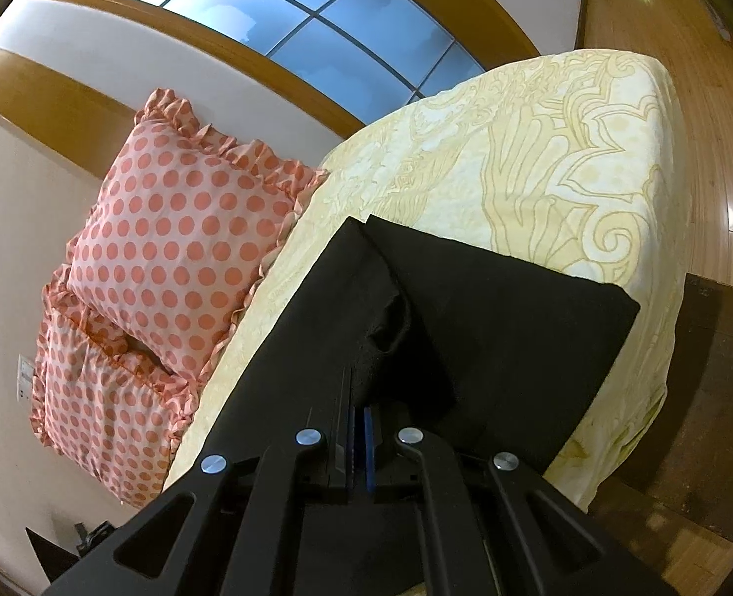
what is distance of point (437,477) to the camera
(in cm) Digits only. 6.1
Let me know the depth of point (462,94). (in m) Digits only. 0.208
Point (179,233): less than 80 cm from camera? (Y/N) Y
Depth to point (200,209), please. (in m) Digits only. 0.386
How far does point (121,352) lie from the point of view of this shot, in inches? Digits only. 18.7
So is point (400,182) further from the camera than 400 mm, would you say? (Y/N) N
